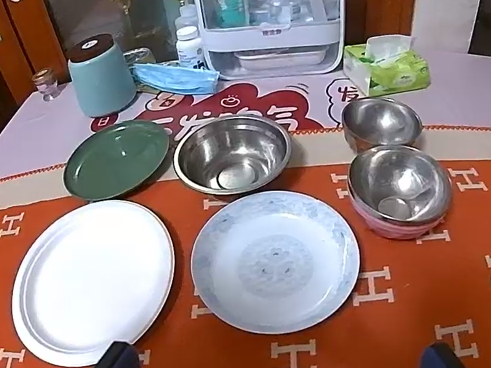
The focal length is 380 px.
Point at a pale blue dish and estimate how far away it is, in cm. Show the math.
Pixel: (276, 259)
Opposite edges: (191, 262), (359, 262)
Span in the image = 359 − 191 = 168 px
Real span ≈ 17.9 cm
Distance = focal length × real span ÷ span in the image = 380 × 17.9 ÷ 168 = 40.5 cm
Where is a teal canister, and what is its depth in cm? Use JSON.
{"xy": [101, 79], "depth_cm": 56.2}
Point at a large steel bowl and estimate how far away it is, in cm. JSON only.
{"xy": [399, 187], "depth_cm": 42.9}
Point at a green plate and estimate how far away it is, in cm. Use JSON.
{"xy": [122, 154], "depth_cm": 54.7}
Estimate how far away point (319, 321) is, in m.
0.379
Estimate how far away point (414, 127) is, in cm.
47.2
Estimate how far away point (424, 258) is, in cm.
41.6
